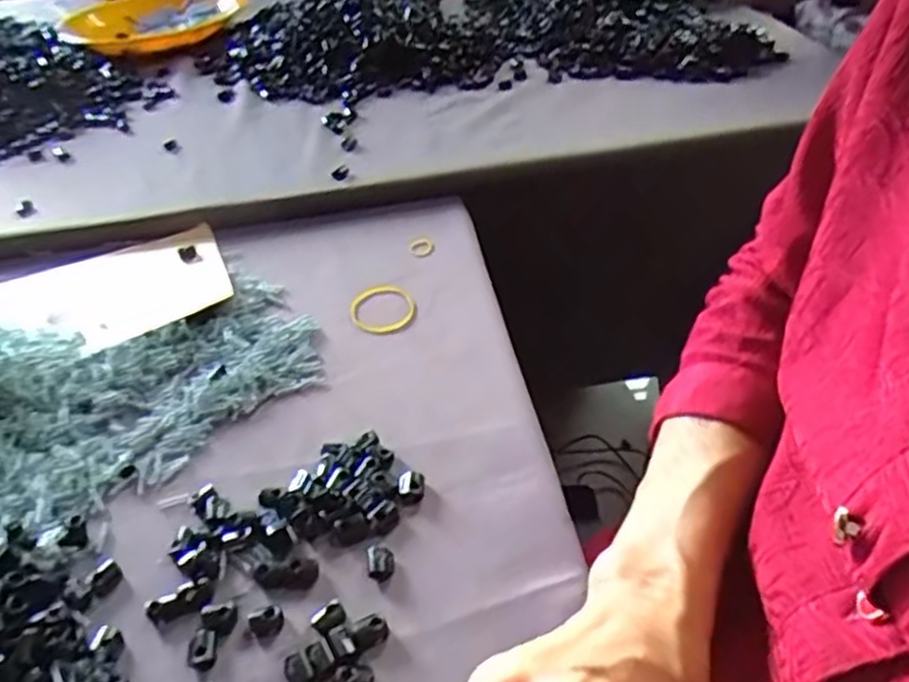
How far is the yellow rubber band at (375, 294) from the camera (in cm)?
50.9
